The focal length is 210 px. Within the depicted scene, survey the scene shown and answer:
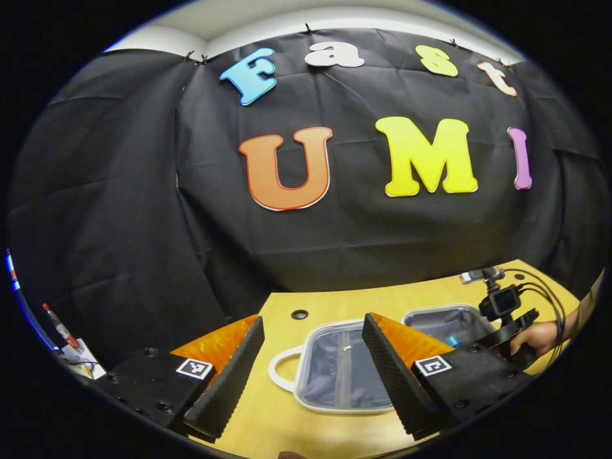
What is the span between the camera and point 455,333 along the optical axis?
31.8cm

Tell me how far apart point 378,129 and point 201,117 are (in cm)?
60.3

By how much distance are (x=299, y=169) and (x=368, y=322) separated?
1.789 ft

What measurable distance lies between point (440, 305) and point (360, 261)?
303mm

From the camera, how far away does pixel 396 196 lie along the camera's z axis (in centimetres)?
55.5

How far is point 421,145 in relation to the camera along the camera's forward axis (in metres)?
0.500

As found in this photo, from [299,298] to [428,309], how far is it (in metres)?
0.394

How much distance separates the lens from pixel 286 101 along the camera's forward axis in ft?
1.824

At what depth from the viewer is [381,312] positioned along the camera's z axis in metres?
0.492

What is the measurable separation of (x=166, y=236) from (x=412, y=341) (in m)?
0.650

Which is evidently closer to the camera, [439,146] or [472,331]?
[472,331]

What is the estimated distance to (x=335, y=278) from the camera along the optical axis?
64.2cm

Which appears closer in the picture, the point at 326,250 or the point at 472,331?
the point at 472,331

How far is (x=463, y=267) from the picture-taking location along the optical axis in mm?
563

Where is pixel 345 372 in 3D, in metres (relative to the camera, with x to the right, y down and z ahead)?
(0.066, 0.287, 0.267)

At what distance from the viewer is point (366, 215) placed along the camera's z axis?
0.584 metres

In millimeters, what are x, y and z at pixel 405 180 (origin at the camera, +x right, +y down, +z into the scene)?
(295, -170, 538)

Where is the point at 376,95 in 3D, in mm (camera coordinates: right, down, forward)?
(222, -498, 494)

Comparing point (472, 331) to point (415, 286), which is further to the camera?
point (415, 286)

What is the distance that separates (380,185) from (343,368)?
53.8 cm

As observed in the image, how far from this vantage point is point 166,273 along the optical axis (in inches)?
19.50
